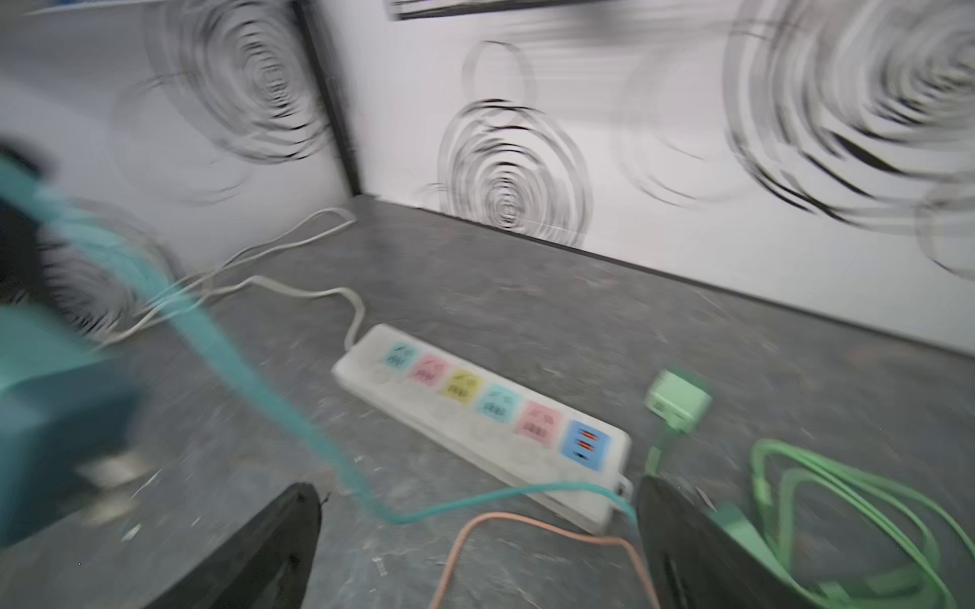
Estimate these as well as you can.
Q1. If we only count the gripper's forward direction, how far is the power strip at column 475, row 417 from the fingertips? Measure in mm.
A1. 178 millimeters

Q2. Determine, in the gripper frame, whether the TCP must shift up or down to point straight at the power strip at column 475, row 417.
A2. down

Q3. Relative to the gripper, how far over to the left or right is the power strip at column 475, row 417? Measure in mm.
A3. 5 millimeters left

